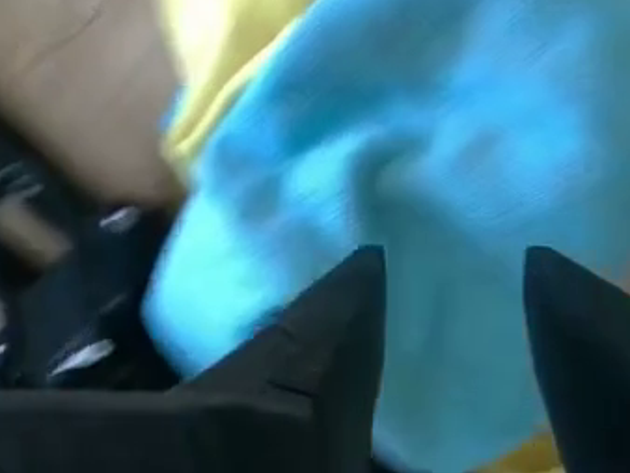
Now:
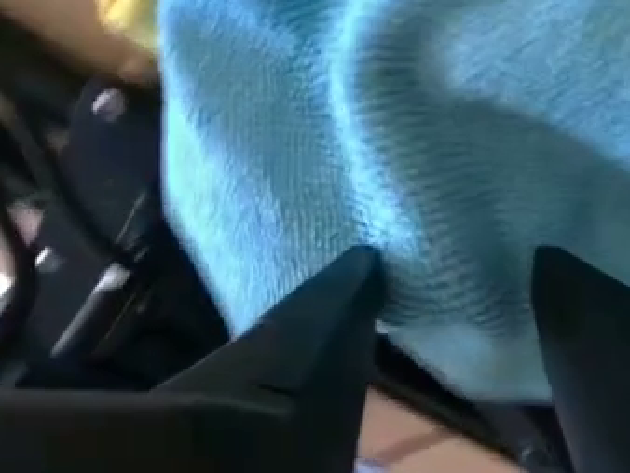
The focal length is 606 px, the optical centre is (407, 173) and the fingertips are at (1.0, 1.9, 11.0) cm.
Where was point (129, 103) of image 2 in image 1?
[133, 223]
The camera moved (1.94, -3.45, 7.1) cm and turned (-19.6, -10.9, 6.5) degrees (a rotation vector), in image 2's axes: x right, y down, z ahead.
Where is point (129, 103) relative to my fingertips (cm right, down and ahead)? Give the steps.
In image 1: (133, 223)
Lens distortion: small
With the camera's turn undone = (133, 223) rotated by (19.6, 10.9, -6.5) degrees = (254, 39)
Disparity in x = 254 - 129 = 125 px
Pixels from centre = 254 - 407 = -153 px
Depth = (focal length * move right - pixels from centre * move ahead) / disparity = (606 * 1.94 - (-153) * 7.1) / 125 = (1175.64 - (-1086.3)) / 125 = 2261.94 / 125 = 18.1 cm
Right of the camera = (x - centre x) * depth / focal length = (129 - 407) * 18.1 / 606 = -8.3 cm
Down from the camera = (y - centre y) * depth / focal length = (103 - 173) * 18.1 / 606 = -2.1 cm
Offset = (right, down, depth) - fingertips = (-8.3, -2.1, 18.1) - (1.0, 1.9, 11.0) = (-9.3, -4.0, 7.1) cm
Between the fingers? no
